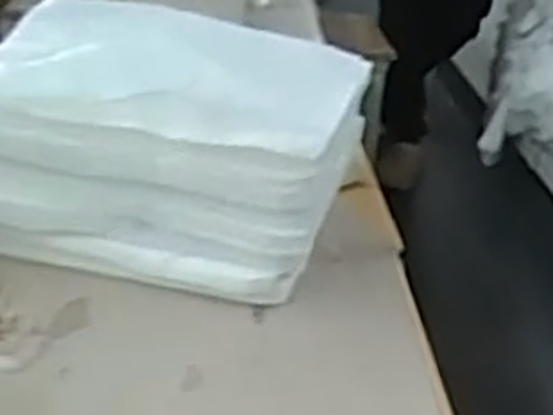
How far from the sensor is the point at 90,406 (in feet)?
1.409

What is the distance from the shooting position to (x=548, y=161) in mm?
2660

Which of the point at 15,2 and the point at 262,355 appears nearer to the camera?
the point at 262,355

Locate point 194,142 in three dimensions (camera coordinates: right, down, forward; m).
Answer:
(-0.038, -0.030, 0.498)

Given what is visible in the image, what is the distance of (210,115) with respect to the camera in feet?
1.642

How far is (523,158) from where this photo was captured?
9.117 ft

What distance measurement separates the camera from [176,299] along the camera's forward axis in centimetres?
52.6

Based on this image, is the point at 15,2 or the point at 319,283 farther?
the point at 15,2

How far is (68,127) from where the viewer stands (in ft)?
1.671

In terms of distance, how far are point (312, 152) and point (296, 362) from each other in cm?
9.7

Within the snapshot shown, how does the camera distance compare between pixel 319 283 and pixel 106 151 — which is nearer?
pixel 106 151

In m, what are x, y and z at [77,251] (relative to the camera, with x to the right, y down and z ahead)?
(-0.097, 0.021, 0.533)

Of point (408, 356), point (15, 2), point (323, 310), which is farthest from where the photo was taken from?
point (15, 2)

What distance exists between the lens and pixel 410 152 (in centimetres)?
296.0

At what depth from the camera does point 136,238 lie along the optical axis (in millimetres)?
525

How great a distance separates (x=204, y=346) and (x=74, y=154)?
10.9 centimetres

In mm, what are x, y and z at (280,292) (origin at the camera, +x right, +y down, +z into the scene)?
(2, 41, 527)

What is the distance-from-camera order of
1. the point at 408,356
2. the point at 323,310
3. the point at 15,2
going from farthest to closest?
the point at 15,2 → the point at 323,310 → the point at 408,356

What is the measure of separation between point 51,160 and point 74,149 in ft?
0.042

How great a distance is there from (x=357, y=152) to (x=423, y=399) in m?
0.280

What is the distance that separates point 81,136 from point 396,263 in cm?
18.8

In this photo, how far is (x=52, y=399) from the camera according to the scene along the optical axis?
17.16 inches

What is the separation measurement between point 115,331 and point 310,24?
2.631ft
